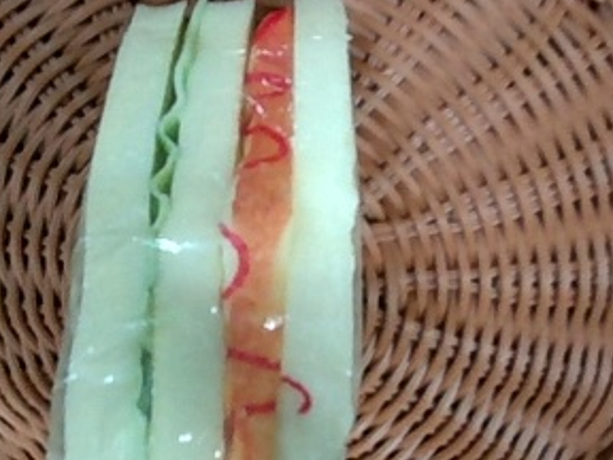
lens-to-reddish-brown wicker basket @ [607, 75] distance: 19.7 centimeters.
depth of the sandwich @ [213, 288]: 14.1 centimeters.
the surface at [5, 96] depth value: 20.7 centimeters.
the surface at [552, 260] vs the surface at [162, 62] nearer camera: The surface at [162, 62].
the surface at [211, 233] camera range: 14.5 centimeters.
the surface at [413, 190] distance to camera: 20.6 centimeters.
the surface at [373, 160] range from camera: 20.6 centimeters.
